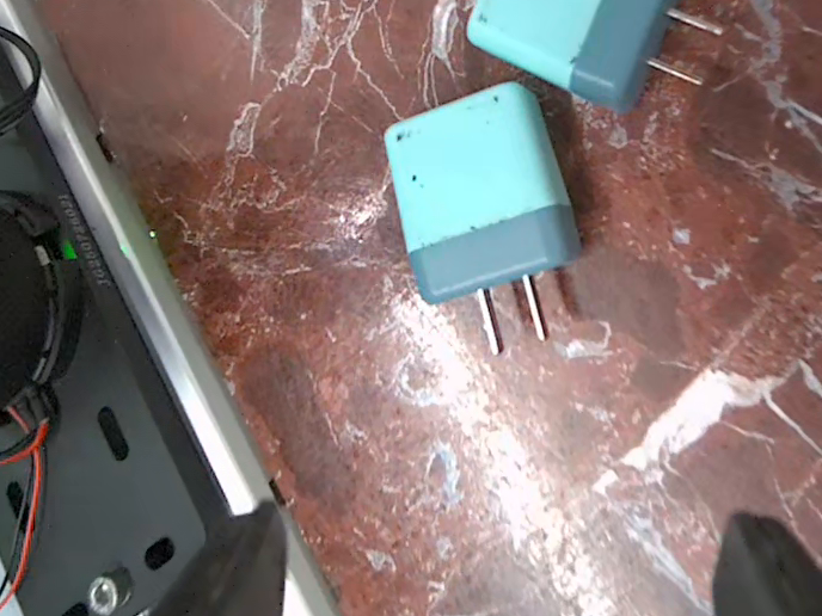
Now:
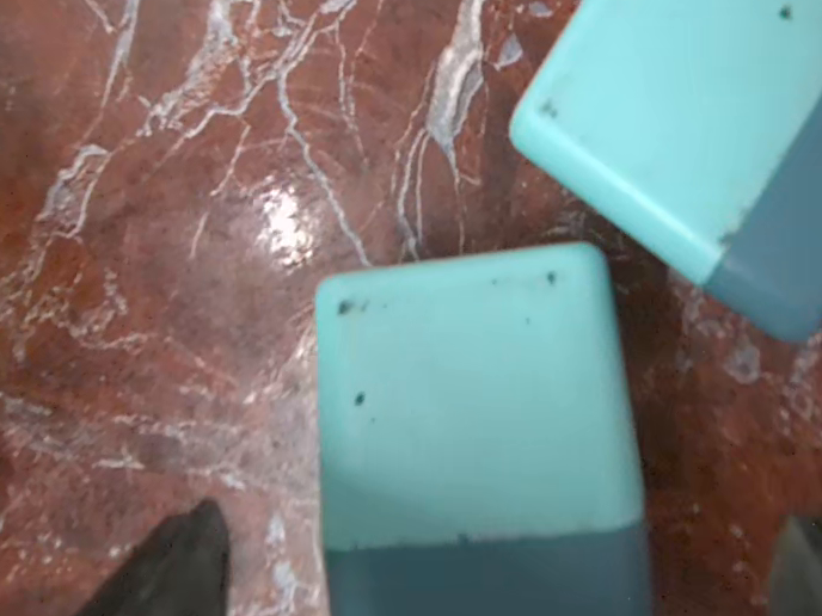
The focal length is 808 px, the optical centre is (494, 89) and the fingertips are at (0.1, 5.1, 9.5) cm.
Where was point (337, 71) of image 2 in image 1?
[378, 31]
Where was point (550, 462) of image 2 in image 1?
[509, 184]
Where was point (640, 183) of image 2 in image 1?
[531, 44]
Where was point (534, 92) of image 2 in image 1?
[475, 12]
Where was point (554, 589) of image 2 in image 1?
[520, 239]
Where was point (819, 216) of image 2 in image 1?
[617, 42]
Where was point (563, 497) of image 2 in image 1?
[517, 198]
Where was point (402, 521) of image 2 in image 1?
[443, 228]
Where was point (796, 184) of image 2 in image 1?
[602, 28]
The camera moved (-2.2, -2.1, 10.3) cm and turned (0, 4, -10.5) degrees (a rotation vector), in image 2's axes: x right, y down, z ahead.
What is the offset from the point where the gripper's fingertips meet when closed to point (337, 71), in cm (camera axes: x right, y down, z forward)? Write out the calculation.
Match in image 1: (378, 31)
Lens distortion: small, but non-square pixels can throw off triangulation
Depth by eye: about 13.9 cm
Right of the camera = (x - centre x) * depth / focal length = (337 - 494) * 13.9 / 808 = -2.7 cm
Down from the camera = (y - centre y) * depth / focal length = (71 - 89) * 13.9 / 808 = -0.3 cm
Offset = (right, down, depth) - fingertips = (-2.7, -0.3, 13.9) - (0.1, 5.1, 9.5) = (-2.8, -5.4, 4.4) cm
Between the fingers? no
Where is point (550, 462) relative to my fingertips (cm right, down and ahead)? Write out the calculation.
Match in image 1: (509, 184)
Lens distortion: small
Without the rotation = (509, 184) rotated by (0, -4, 10.5) degrees = (435, 180)
Shift in y = 180 - 462 = -282 px
Pixels from centre = 180 - 89 = 91 px
Depth = (focal length * move down - pixels from centre * move ahead) / shift = (808 * (-2.1) - 91 * 10.3) / (-282) = (-1696.8 - 937.3) / (-282) = -2634.1 / (-282) = 9.3 cm
Right of the camera: about 0.7 cm
Down from the camera: about 4.0 cm
Offset = (right, down, depth) - fingertips = (0.7, 4.0, 9.3) - (0.1, 5.1, 9.5) = (0.6, -1.1, -0.2) cm
Between the fingers? maybe
